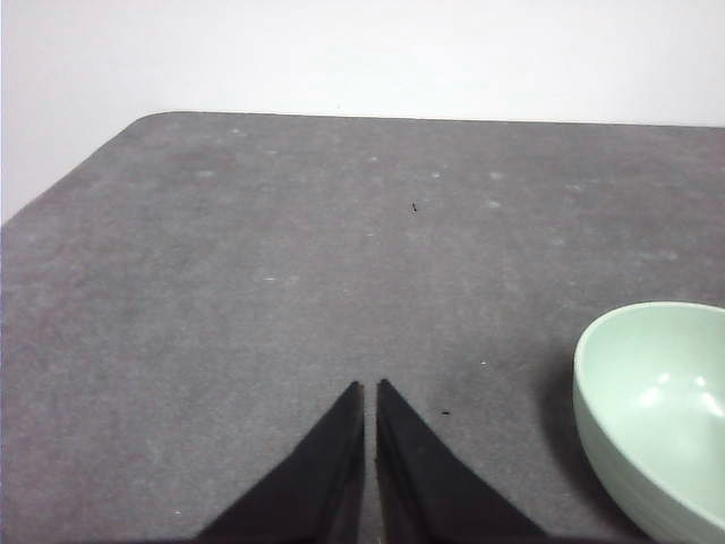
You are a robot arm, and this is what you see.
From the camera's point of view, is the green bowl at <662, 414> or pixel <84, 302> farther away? pixel <84, 302>
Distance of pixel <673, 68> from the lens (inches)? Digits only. 26.6
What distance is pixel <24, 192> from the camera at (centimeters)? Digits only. 74.3
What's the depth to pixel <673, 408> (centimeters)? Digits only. 28.0
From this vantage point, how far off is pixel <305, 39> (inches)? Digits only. 25.4
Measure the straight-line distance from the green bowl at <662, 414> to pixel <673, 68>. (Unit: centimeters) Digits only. 57.8
